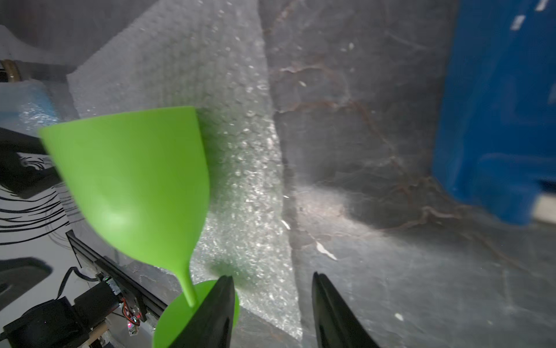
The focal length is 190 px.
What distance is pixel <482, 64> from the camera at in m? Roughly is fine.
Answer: 0.07
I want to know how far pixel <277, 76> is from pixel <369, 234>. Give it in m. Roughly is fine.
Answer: 0.10
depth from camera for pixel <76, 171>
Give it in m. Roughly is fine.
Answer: 0.11
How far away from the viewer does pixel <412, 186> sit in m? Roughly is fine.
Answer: 0.10
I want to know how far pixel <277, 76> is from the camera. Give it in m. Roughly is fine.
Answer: 0.12
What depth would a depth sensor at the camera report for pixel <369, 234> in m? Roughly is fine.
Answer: 0.11
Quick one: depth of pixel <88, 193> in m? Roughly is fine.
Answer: 0.11
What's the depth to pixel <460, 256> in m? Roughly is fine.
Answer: 0.09
